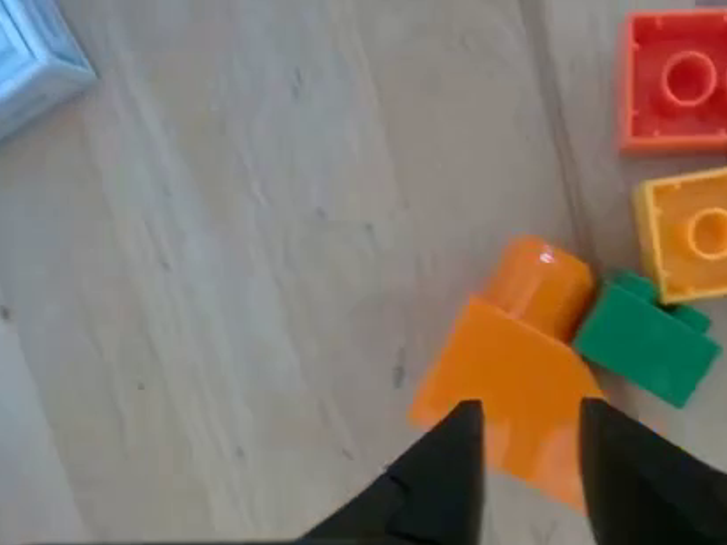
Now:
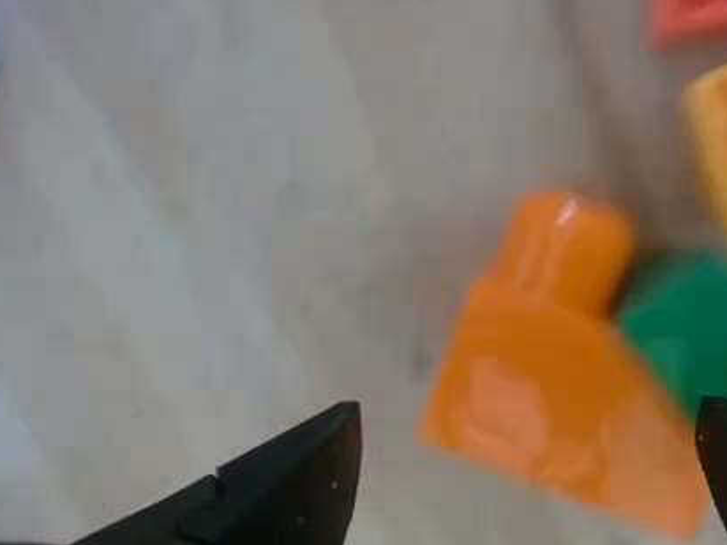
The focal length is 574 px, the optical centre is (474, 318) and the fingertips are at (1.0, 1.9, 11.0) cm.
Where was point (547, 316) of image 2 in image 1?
[520, 331]
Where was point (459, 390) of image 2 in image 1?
[448, 386]
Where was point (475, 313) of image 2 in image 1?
[465, 324]
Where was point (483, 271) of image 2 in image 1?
[471, 300]
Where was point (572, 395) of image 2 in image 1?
[532, 396]
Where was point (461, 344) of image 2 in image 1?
[452, 349]
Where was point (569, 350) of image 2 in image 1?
[533, 360]
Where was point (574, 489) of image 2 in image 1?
[524, 472]
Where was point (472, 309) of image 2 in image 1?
[463, 321]
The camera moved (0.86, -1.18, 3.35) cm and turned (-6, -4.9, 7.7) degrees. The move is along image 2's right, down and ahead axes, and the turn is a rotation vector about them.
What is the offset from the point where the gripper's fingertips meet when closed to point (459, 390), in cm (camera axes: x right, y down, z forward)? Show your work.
Same point in image 1: (448, 386)
Lens distortion: small
Without the rotation = (448, 386) rotated by (6, 4.9, -7.7) degrees = (502, 325)
Shift in y = 325 - 390 = -65 px
Pixels from centre = 325 - 318 = 7 px
Depth = (focal length · move down - pixels from centre · move ahead) / shift = (574 · (-1.18) - 7 · 3.35) / (-65) = (-677.32 - 23.45) / (-65) = -700.77 / (-65) = 10.8 cm
Right of the camera = (x - centre x) · depth / focal length = (459 - 474) · 10.8 / 574 = -0.3 cm
Down from the camera = (y - centre y) · depth / focal length = (390 - 318) · 10.8 / 574 = 1.4 cm
Offset = (right, down, depth) - fingertips = (-0.3, 1.4, 10.8) - (1.0, 1.9, 11.0) = (-1.3, -0.5, -0.2) cm
Between the fingers? yes
